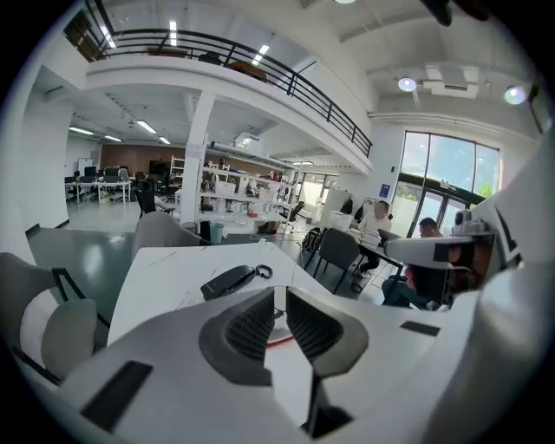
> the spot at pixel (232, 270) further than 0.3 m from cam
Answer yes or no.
yes
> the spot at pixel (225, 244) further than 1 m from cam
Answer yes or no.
yes
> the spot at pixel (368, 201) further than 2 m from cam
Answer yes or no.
yes
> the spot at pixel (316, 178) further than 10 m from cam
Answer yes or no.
no
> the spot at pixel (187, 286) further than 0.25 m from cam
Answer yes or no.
yes
